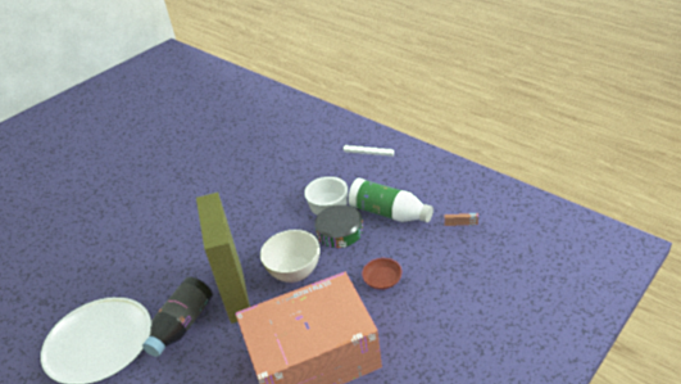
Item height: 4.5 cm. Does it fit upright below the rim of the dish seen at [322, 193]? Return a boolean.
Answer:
False
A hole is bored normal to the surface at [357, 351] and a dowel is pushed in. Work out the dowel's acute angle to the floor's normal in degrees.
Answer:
90
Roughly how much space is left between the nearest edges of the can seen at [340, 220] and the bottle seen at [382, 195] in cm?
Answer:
1.3
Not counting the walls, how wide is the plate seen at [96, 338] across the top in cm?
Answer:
15.5
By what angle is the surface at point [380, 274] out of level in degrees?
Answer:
1
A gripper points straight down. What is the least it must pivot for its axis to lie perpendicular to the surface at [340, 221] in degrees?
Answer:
0
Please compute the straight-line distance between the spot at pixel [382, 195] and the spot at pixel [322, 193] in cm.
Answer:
15.0
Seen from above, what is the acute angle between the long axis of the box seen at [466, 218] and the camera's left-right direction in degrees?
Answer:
4
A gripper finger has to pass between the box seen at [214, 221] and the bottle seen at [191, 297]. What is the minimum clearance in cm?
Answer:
1.7
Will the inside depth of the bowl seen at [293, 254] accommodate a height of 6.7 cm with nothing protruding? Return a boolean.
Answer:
False
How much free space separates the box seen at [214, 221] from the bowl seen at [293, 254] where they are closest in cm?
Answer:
3.7
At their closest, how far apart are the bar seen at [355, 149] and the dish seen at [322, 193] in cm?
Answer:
12.7
